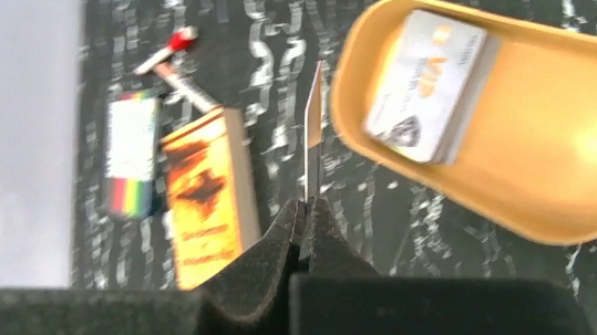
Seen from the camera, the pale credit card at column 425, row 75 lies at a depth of 302 mm.
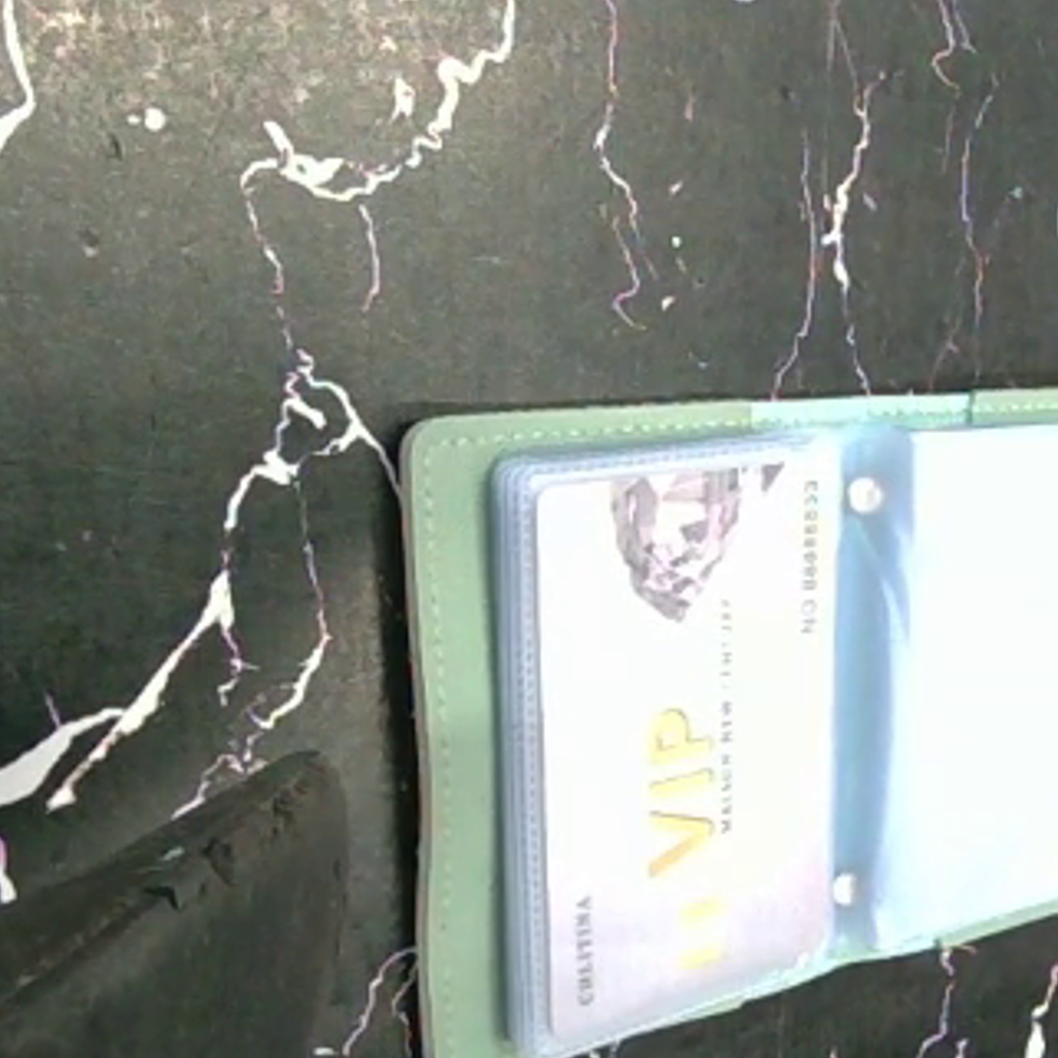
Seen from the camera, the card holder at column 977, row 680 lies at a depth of 254 mm.
